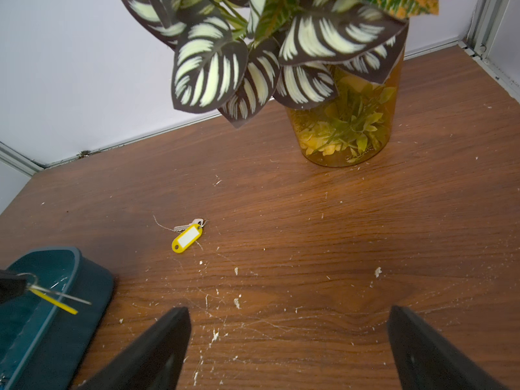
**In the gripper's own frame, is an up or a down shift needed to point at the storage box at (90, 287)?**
down

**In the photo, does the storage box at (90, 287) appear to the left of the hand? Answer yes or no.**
Yes

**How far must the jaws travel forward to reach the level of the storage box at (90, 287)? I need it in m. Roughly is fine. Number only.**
0.13

